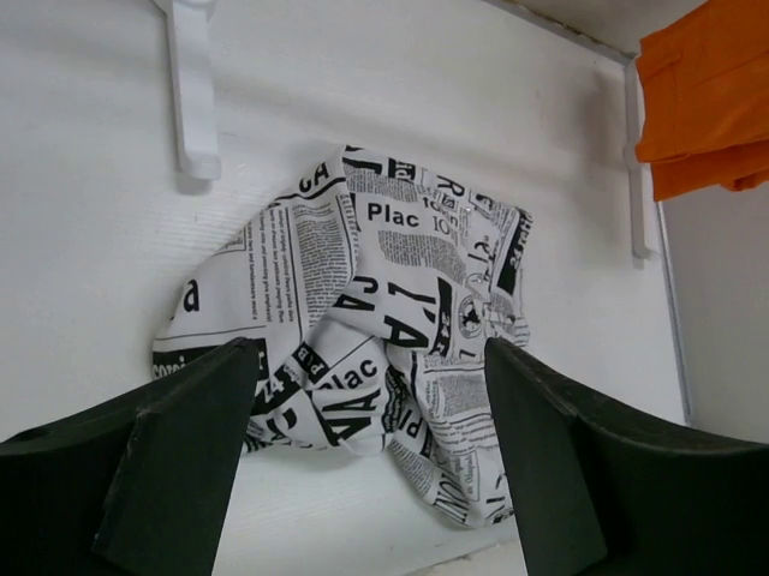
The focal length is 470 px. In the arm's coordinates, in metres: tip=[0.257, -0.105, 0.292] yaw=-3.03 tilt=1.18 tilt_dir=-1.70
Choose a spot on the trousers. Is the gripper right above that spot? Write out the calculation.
Trousers: at (397, 301)
Spot straight below the gripper: (209, 379)
Gap right in the image ≈ 0.139 m
Gap up in the image ≈ 0.068 m
Image right, in the arm's axes = (cos(yaw), sin(yaw)) = (cos(-3.03), sin(-3.03)) = (-0.994, -0.111)
Image up, in the arm's axes = (-sin(yaw), cos(yaw)) = (0.111, -0.994)
Move = gap right · image right + gap up · image up = 0.139 · (-0.994, -0.111) + 0.068 · (0.111, -0.994) = (-0.131, -0.083) m
New position = tip + move = (0.257, -0.105) + (-0.131, -0.083) = (0.126, -0.188) m
Length of the move = √((-0.131)² + (-0.083)²) = 0.155 m
Lined up (within 0.02 m)? 0.155 ≥ 0.02, so no
